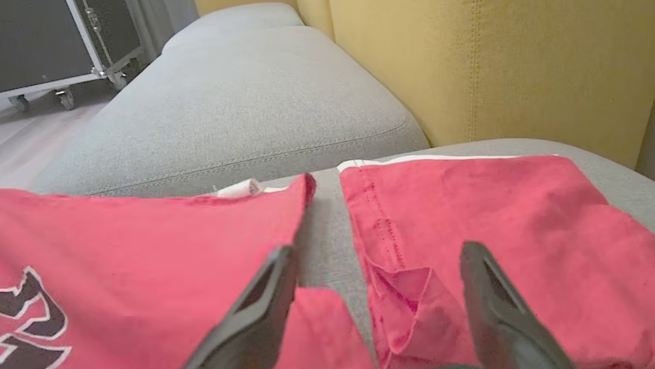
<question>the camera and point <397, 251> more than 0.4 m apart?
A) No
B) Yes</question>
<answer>A</answer>
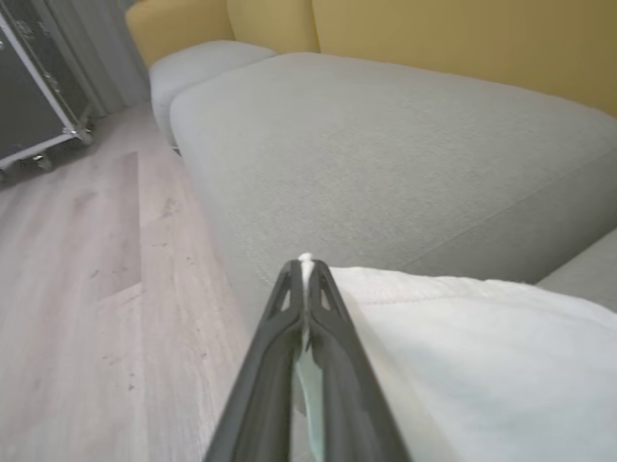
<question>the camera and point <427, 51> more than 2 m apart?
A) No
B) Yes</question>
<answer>A</answer>
